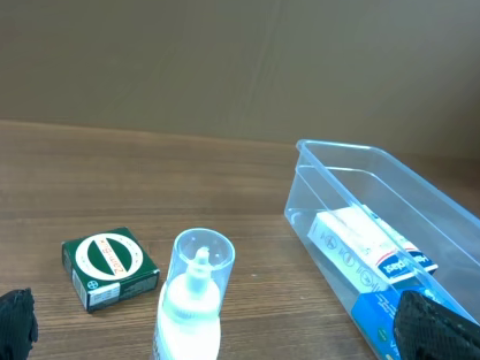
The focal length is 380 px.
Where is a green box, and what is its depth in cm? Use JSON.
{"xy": [109, 267], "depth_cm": 31.2}
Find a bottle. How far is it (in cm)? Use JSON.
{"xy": [187, 338], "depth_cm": 17.9}
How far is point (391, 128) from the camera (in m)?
0.749
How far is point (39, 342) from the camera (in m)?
0.266
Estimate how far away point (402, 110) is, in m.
0.731
